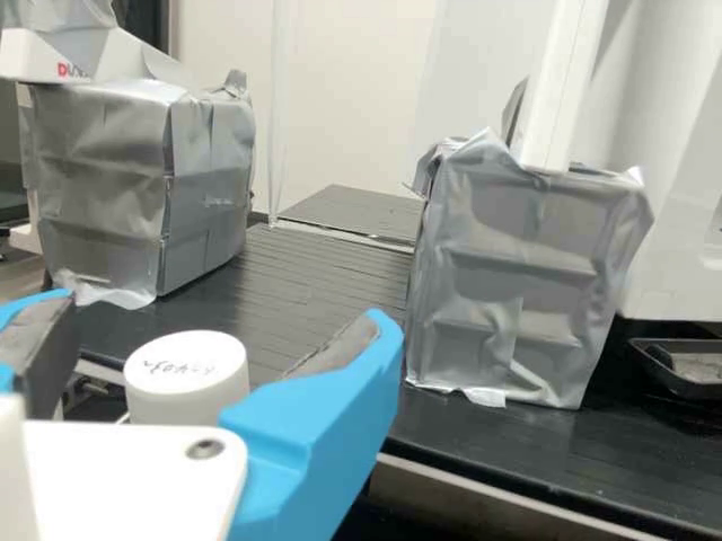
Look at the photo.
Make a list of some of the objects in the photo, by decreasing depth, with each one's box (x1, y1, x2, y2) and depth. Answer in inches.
silver foil covered box: [18, 72, 255, 309], 10.5 in
white lab machine: [511, 0, 722, 321], 10.3 in
black plastic tray: [628, 338, 722, 400], 9.5 in
silver foil covered box: [406, 130, 652, 409], 8.7 in

